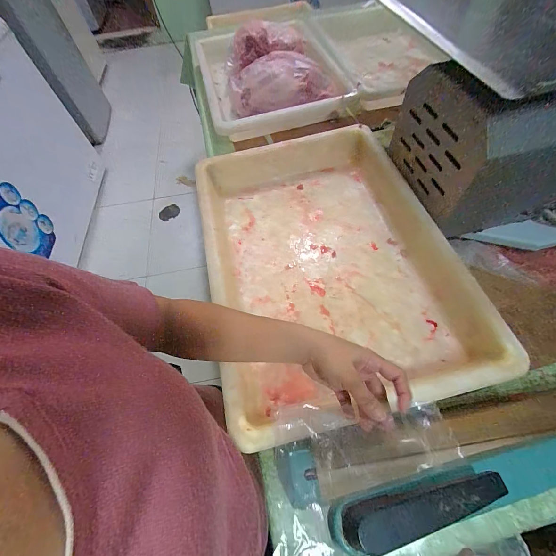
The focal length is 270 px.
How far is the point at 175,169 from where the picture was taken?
1.863 metres

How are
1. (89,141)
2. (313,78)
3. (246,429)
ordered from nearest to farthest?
(246,429), (313,78), (89,141)

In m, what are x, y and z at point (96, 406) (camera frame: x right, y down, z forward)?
(-0.101, 0.071, 0.151)

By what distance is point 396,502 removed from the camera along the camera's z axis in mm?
186

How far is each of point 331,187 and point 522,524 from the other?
653 millimetres

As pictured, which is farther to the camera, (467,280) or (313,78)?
(313,78)

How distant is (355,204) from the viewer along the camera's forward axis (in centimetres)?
62.4

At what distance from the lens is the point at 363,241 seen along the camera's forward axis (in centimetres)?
56.4

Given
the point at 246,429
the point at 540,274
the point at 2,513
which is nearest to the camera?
the point at 2,513

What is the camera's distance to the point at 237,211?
62.9 cm

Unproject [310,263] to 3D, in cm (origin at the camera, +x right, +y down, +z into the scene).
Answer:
(6.7, -3.0, 55.5)

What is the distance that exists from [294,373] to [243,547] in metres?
0.227

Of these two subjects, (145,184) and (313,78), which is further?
(145,184)

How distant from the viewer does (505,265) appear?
52.3 cm

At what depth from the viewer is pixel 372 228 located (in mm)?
580

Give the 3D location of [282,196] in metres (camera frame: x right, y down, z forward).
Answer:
(0.010, -0.197, 0.654)

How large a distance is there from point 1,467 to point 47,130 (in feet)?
6.594

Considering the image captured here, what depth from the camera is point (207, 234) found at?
0.511m

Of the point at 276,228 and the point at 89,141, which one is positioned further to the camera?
the point at 89,141

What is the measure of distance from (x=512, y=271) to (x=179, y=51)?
2.796 metres

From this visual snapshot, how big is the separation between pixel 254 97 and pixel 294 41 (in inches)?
12.86

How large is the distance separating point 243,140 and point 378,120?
1.341ft

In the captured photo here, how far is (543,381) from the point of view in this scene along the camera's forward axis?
1.442 ft
